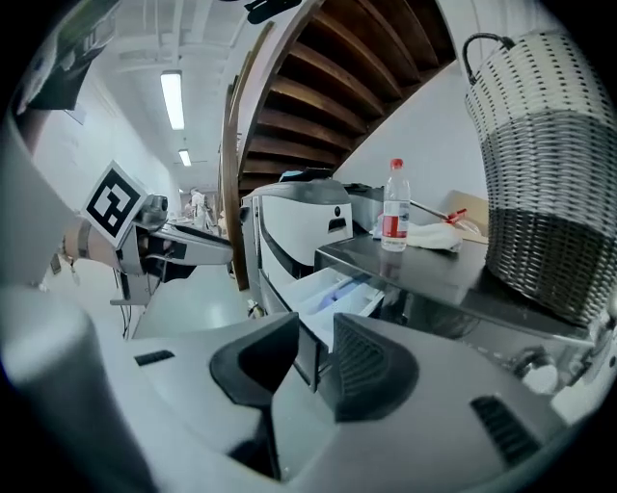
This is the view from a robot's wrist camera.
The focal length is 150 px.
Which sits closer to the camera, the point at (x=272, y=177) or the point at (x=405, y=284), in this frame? point at (x=405, y=284)
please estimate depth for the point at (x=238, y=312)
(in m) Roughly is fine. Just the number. 1.2
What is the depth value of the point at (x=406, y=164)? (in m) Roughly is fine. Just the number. 1.2
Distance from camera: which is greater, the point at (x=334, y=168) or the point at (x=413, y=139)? point at (x=334, y=168)
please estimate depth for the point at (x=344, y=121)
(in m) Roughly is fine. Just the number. 1.2
